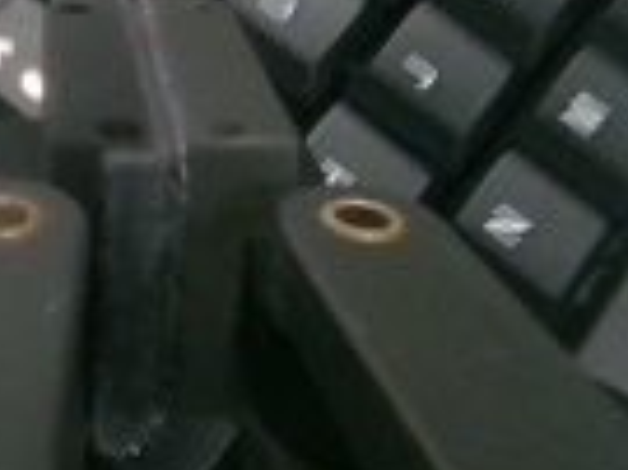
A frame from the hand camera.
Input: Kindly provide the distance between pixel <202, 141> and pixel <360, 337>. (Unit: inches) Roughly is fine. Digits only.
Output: 1
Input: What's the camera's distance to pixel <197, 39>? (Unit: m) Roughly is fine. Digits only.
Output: 0.10
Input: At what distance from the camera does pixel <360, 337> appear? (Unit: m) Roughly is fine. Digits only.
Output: 0.07
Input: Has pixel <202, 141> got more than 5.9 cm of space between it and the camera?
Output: Yes
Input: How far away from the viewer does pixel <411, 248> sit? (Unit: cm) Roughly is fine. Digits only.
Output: 8
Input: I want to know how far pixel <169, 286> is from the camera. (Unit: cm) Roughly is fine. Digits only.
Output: 9
